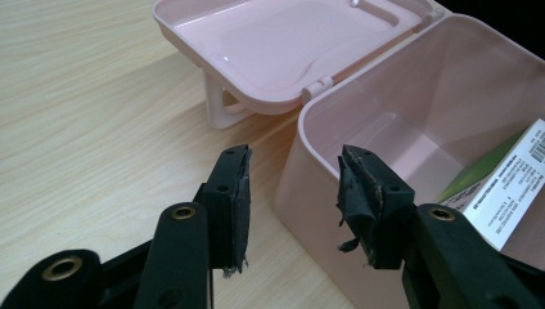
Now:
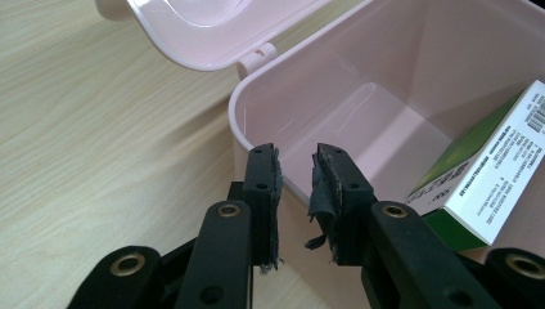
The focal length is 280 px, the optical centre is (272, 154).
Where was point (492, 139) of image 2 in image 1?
[501, 165]
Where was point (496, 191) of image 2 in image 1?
[504, 207]
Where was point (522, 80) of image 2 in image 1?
[526, 118]
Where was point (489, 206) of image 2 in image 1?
[498, 219]
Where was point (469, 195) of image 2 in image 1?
[481, 209]
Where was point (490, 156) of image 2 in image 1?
[499, 179]
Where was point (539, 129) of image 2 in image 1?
[541, 159]
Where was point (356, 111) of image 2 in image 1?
[378, 135]
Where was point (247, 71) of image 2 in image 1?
[311, 95]
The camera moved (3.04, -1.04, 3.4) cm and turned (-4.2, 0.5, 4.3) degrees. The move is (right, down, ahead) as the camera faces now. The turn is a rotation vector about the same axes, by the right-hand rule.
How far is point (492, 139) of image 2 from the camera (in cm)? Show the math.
Same point in image 1: (501, 165)
Lens distortion: small
Corrected for the turn = (501, 165) rotated by (4.2, -0.5, -4.3) degrees = (497, 127)
Shift in y = 127 − 139 = -12 px
Pixels from centre = 127 − 154 = -27 px
Depth = (focal length × move down − pixels from centre × move ahead) ÷ shift = (280 × (-1.04) − (-27) × 3.4) ÷ (-12) = (-291.2 − (-91.8)) ÷ (-12) = -199.4 ÷ (-12) = 16.6 cm
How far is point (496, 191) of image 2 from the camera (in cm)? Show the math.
Same point in image 1: (504, 207)
Lens distortion: small
Corrected for the turn = (504, 207) rotated by (4.2, -0.5, -4.3) degrees = (500, 169)
Shift in y = 169 − 191 = -22 px
Pixels from centre = 169 − 154 = 15 px
Depth = (focal length × move down − pixels from centre × move ahead) ÷ shift = (280 × (-1.04) − 15 × 3.4) ÷ (-22) = (-291.2 − 51) ÷ (-22) = -342.2 ÷ (-22) = 15.6 cm
